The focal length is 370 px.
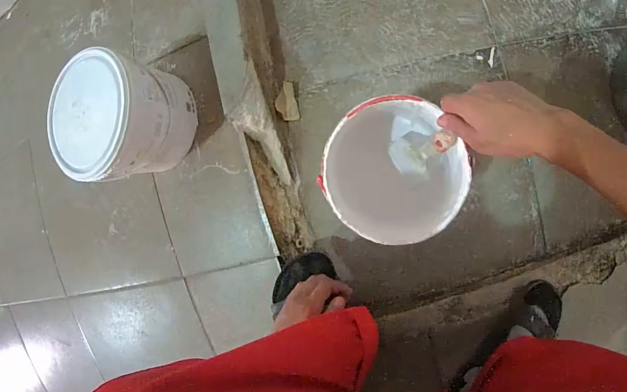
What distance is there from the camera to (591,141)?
0.822 feet

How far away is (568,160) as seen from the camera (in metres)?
0.270

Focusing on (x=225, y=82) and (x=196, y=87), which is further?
(x=196, y=87)

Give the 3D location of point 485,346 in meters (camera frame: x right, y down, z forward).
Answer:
(0.263, 0.247, 0.509)

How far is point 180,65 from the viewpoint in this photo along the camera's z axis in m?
0.599

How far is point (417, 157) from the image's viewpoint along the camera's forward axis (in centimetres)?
50.5

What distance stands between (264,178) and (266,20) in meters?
0.280

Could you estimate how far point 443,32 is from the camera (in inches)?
21.97

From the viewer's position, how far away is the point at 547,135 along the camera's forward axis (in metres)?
0.283

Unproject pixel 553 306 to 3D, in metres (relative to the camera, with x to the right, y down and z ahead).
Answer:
(0.387, 0.193, 0.496)

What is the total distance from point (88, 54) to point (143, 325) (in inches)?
20.74

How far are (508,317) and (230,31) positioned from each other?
2.091ft

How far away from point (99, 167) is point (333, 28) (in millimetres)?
435

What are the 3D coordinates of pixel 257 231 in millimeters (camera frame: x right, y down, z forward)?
(-93, 58, 606)

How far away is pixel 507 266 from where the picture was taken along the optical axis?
57.8cm

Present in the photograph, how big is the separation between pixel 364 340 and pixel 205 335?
1.195 feet

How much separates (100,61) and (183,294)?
430mm

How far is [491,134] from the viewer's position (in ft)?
1.094

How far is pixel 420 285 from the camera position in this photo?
61.2 cm
